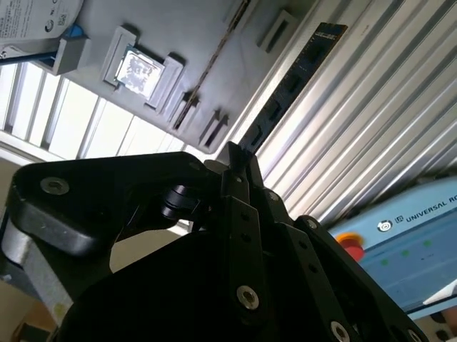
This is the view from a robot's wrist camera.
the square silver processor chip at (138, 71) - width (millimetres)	37
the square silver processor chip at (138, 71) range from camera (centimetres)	26
